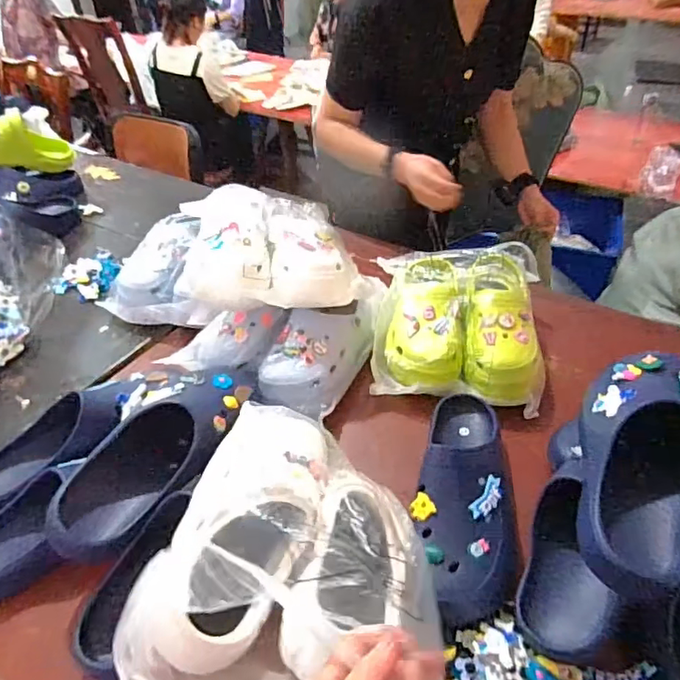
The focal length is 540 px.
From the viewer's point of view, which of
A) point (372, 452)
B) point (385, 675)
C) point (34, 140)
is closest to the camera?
point (385, 675)

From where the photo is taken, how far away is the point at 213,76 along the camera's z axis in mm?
2333

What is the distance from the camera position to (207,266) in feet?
2.431

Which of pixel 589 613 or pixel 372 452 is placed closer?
pixel 589 613

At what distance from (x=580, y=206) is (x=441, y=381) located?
171.8cm

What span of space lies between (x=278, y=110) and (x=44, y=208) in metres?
1.705

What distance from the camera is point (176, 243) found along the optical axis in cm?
93.7

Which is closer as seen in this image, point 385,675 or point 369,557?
point 385,675

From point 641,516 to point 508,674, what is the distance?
19.2 centimetres

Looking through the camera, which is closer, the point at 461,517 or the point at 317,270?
the point at 461,517

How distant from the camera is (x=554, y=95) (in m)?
1.477

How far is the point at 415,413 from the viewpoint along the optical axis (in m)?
0.821

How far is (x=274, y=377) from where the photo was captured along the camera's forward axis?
742 mm

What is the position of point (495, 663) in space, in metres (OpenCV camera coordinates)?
(0.148, 0.308, 0.513)

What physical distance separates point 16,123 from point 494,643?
4.391 feet

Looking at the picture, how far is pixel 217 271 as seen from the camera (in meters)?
0.738

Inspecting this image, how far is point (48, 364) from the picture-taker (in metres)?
0.881

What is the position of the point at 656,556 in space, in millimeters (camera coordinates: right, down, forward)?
(265, 182, 452)

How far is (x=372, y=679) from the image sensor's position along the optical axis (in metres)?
0.311

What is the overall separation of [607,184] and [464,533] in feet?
6.268

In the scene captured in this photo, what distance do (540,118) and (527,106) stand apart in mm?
50

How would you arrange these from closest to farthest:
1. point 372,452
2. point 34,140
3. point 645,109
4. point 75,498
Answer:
point 75,498
point 372,452
point 34,140
point 645,109

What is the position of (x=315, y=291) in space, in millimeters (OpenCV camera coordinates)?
(-36, -71, 778)
